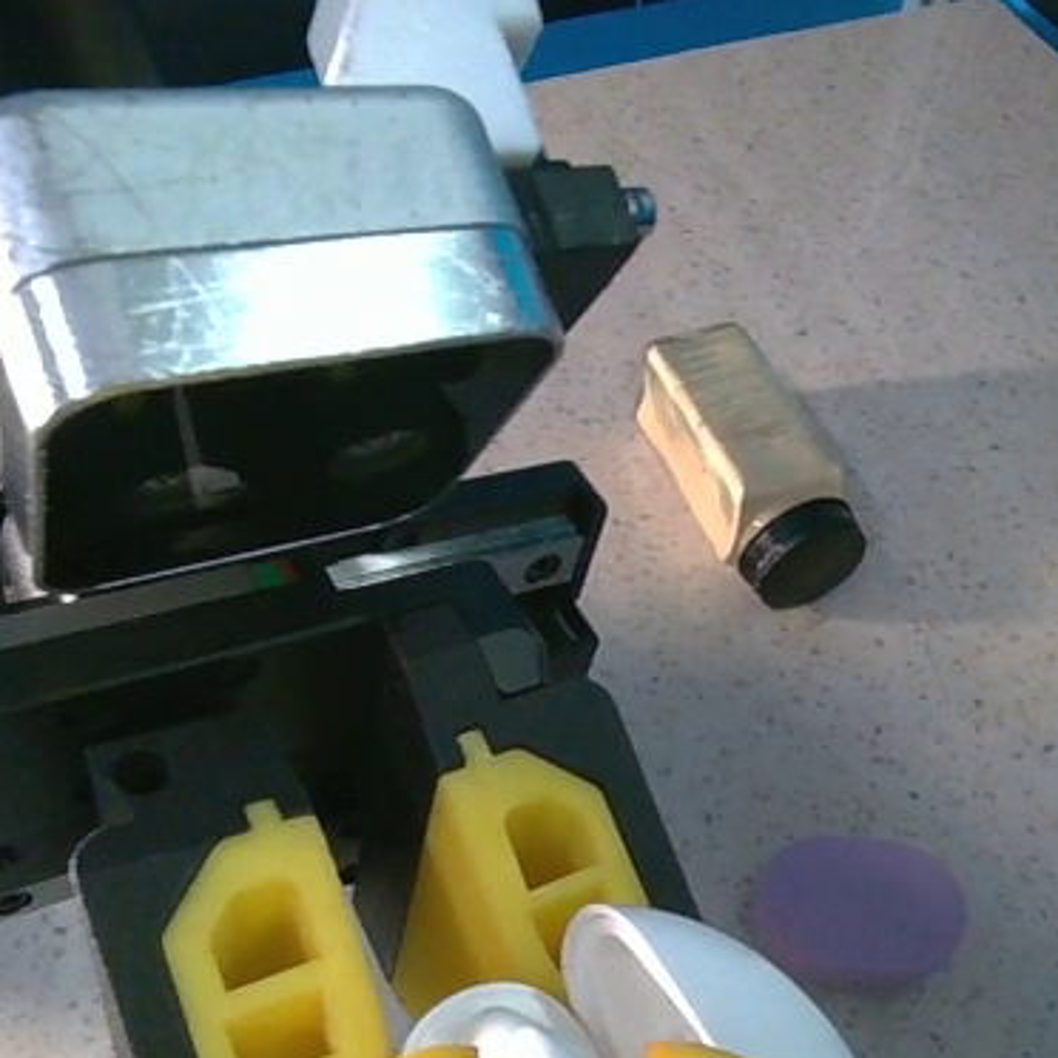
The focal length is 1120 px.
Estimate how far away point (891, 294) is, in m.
0.496
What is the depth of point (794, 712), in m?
0.378
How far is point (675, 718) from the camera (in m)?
0.376
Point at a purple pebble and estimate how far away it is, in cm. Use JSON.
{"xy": [848, 911], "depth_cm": 31.5}
